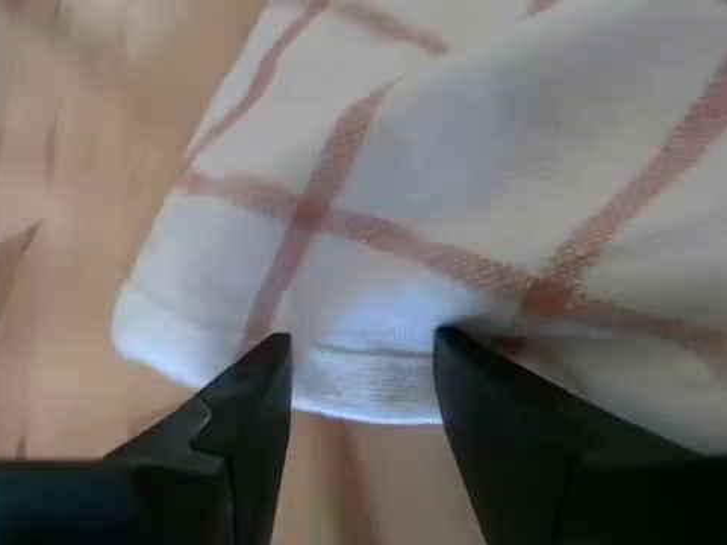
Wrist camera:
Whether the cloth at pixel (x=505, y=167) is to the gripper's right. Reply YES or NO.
YES
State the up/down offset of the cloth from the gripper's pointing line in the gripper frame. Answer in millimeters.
39 millimetres up
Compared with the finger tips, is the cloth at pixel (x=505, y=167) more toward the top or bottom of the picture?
top
